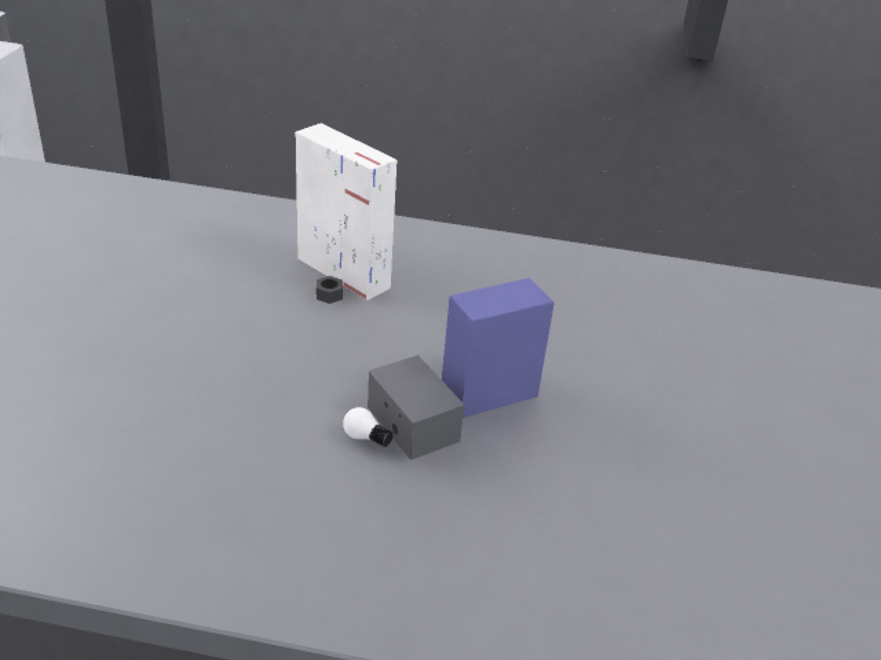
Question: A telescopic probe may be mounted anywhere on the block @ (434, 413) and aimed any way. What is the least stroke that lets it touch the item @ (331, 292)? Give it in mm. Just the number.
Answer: 150

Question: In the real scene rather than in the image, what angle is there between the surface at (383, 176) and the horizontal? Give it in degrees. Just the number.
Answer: 90

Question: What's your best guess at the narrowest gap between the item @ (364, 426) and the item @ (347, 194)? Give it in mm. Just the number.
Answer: 180

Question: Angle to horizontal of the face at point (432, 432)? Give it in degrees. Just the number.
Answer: 90

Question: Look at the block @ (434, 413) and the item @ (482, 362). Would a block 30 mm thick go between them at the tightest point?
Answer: no

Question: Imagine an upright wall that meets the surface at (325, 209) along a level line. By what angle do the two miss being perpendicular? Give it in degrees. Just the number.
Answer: 90

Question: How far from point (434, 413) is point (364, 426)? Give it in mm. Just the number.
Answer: 58

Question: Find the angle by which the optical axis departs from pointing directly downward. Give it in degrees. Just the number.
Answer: 54

